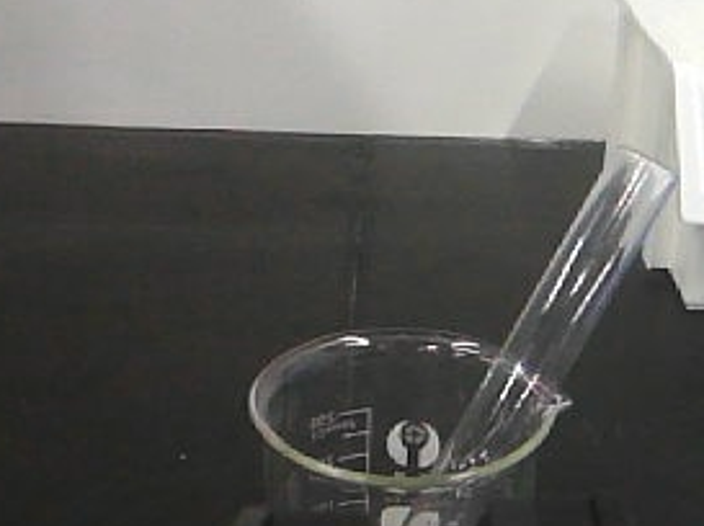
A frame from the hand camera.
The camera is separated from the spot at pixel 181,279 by 62.2 centimeters.
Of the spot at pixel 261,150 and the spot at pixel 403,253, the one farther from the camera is the spot at pixel 261,150.
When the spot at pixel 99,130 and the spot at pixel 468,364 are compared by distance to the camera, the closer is the spot at pixel 468,364.
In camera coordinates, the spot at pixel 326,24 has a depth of 80.9 centimeters.
